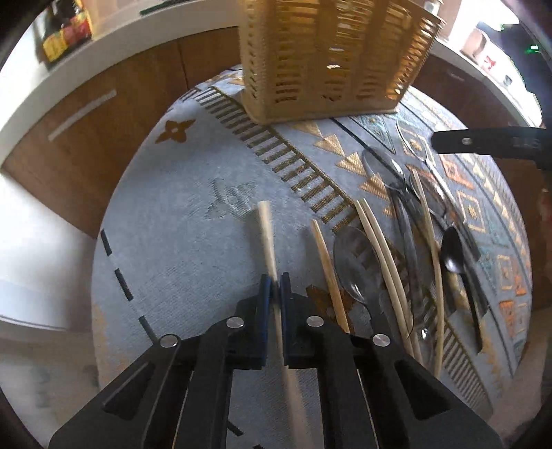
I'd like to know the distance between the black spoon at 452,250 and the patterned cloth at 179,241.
20.6 cm
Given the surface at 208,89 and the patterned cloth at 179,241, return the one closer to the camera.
the patterned cloth at 179,241
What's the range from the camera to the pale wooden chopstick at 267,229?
13.8 cm
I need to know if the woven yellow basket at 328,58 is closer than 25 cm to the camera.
yes
